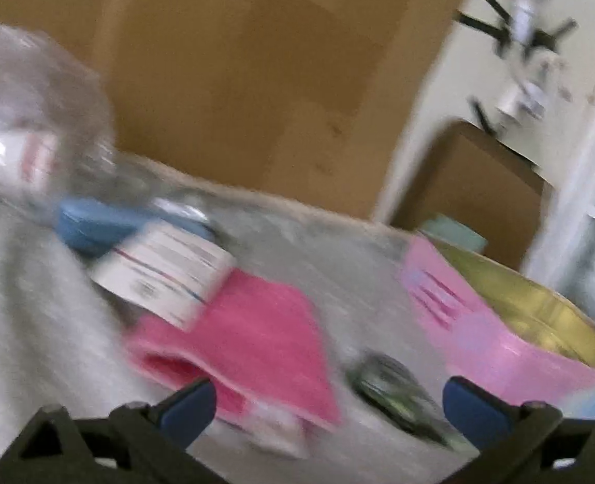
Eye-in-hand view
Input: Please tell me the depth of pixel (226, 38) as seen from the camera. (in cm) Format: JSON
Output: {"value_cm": 39.7}
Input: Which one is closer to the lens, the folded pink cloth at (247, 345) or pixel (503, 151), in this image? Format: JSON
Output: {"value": "folded pink cloth at (247, 345)"}
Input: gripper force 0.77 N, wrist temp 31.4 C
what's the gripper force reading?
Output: 0.77 N
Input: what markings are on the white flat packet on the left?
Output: A reddish stripe and dark print
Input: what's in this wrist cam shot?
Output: A blurry view of a grey cloth-covered surface with a pink cloth, a white packet, a blue item, a dark shiny object and a pink container with a gold inside, with cardboard behind and two gripper fingers at the bottom.
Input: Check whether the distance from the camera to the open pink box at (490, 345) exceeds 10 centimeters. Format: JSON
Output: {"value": true}
